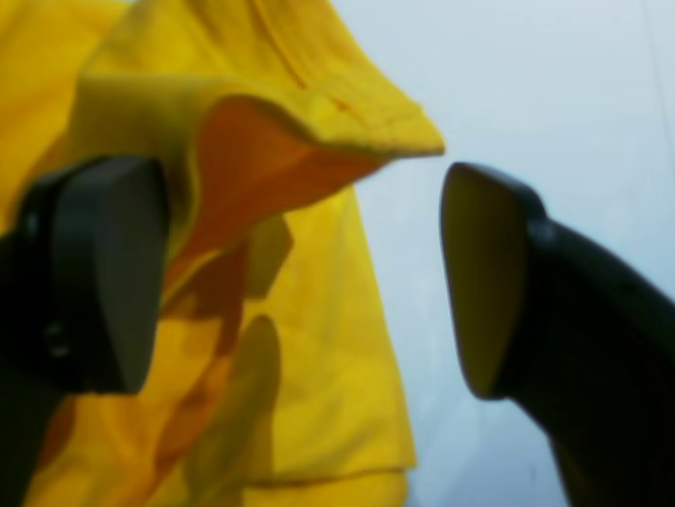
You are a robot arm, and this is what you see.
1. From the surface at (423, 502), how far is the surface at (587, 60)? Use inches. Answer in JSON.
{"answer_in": 11.7}
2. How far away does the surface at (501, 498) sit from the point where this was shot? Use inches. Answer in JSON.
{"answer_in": 10.1}
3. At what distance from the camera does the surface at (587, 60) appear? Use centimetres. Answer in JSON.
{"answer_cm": 37.2}
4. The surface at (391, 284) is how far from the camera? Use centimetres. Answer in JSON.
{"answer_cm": 26.7}
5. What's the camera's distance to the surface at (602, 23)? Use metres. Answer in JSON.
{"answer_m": 0.393}
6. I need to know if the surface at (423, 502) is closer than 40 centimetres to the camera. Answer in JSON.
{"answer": true}
